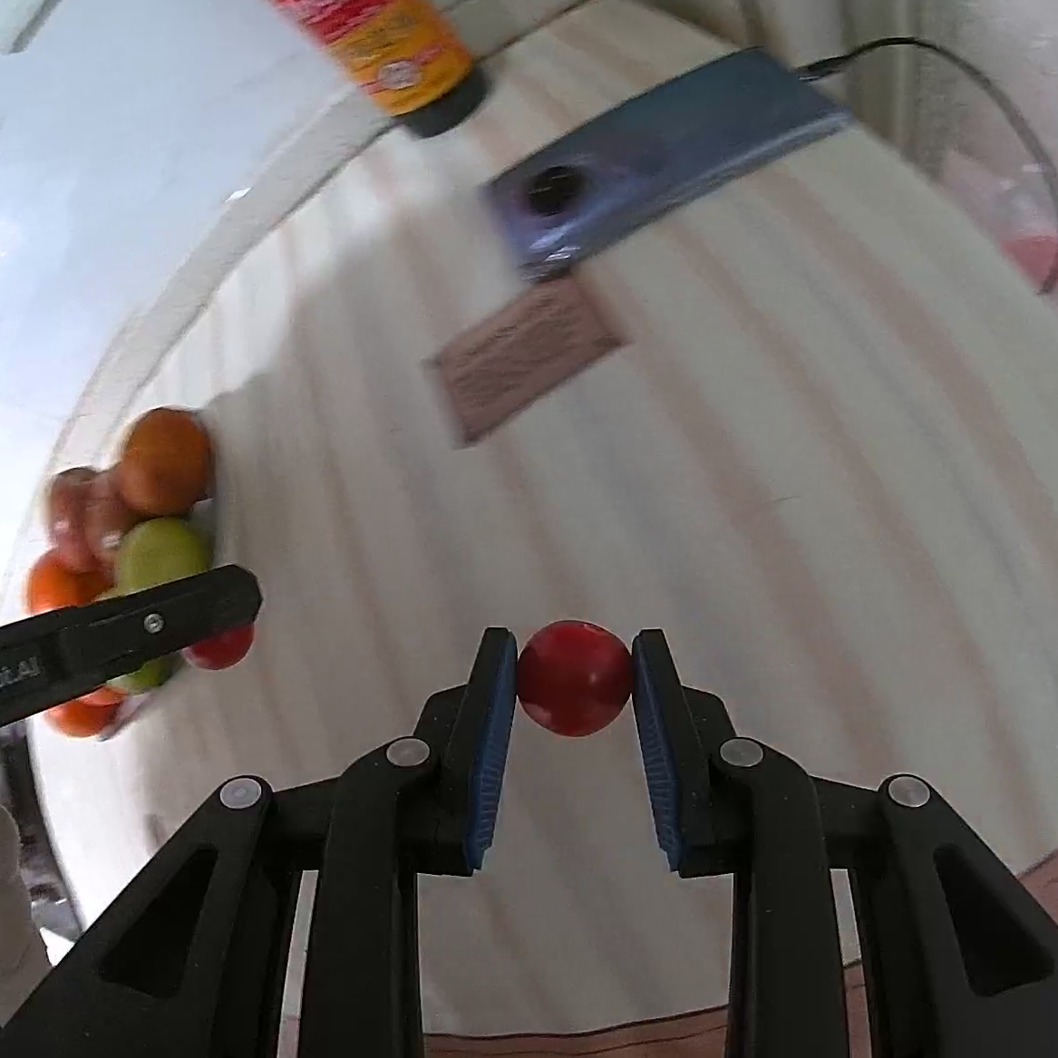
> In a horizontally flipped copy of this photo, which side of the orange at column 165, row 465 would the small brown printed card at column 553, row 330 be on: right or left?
Left.
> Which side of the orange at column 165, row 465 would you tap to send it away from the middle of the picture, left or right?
Right.
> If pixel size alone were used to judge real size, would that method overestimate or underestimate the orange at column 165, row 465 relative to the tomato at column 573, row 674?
Underestimate.
